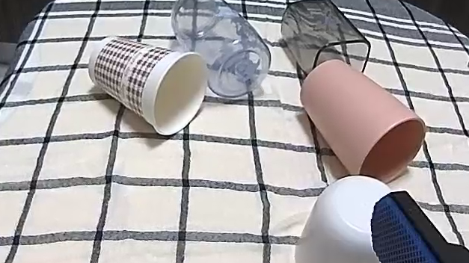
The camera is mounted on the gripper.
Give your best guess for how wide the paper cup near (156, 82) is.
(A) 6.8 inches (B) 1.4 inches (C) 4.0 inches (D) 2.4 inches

D

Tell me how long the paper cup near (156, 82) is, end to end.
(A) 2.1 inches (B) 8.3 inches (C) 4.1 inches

C

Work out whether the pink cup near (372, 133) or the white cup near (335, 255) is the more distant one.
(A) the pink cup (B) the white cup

A

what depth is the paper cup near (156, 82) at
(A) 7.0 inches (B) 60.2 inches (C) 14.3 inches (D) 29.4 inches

C

